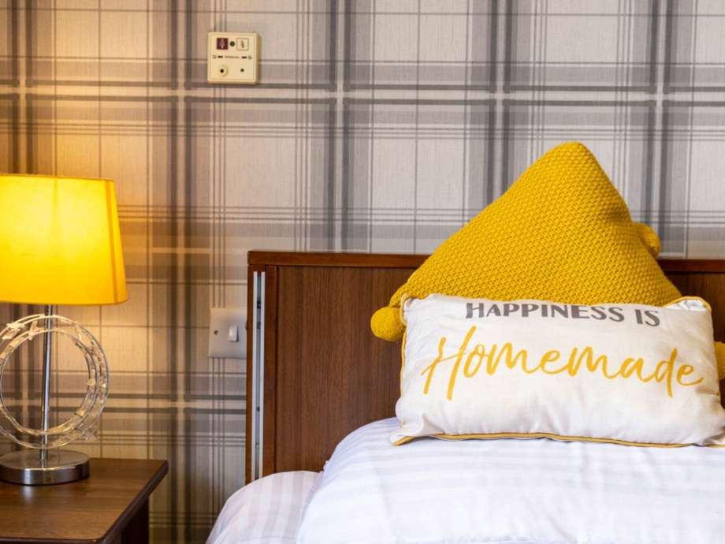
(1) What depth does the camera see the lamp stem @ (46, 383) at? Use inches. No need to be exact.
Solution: Its depth is about 74in.
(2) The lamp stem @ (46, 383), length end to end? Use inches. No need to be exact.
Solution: Around 10in long.
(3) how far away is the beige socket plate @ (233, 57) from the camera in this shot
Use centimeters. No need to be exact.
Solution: It's roughly 203cm from the lens.
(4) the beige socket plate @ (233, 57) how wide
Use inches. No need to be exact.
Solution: I'd say 3in.
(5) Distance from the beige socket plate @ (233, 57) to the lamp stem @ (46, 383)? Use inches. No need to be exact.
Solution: Looks like 24in.
